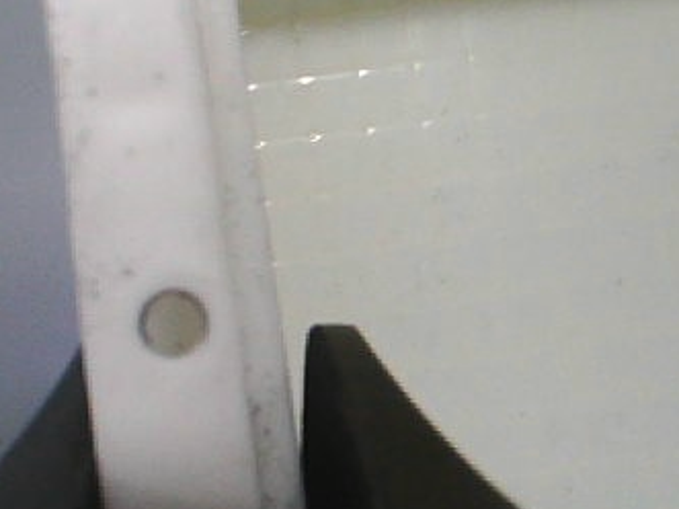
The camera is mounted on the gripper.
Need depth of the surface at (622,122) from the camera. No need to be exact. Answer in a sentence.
Relative to the camera, the surface at (622,122) sits at a depth of 32 cm.
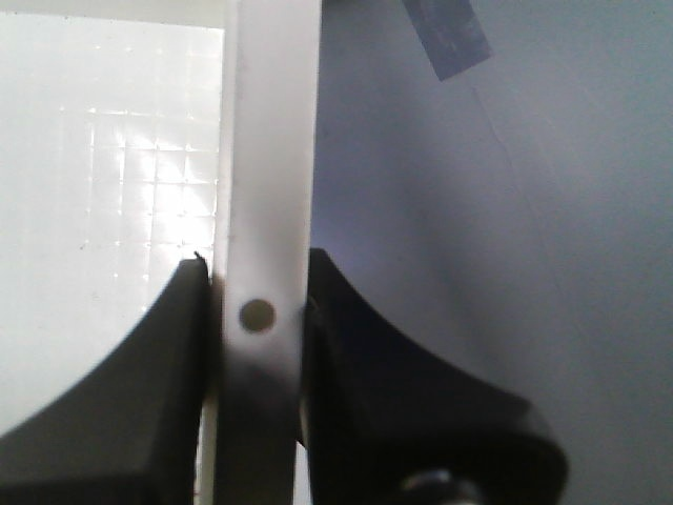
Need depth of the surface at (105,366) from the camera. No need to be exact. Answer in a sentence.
Relative to the camera, the surface at (105,366) sits at a depth of 8 cm.
